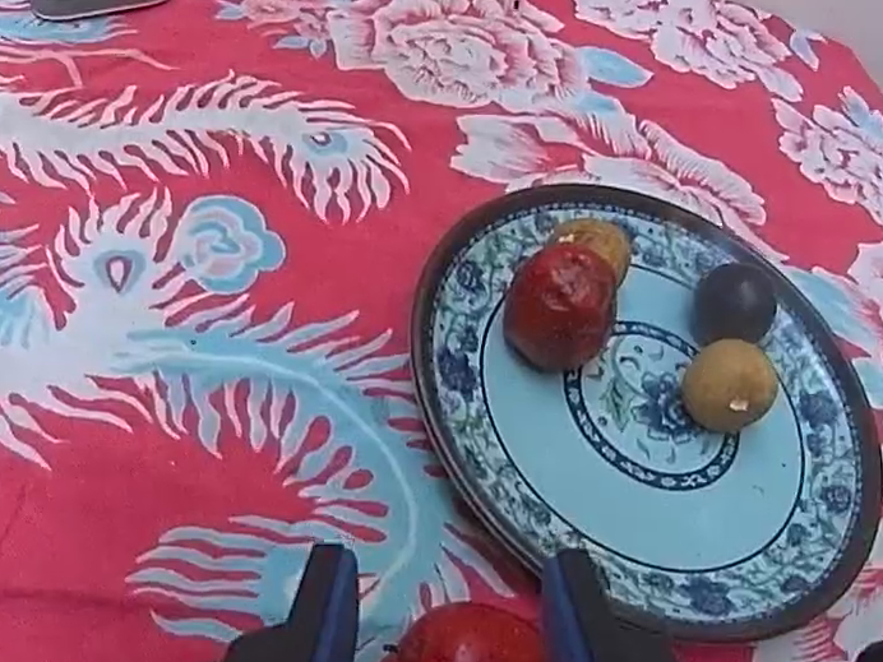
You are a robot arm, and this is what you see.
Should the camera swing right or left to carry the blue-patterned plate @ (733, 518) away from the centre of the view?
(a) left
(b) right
(a) left
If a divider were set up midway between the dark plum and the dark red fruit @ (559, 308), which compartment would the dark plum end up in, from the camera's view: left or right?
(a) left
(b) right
(b) right
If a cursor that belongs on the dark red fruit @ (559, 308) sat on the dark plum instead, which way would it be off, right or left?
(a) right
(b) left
(a) right
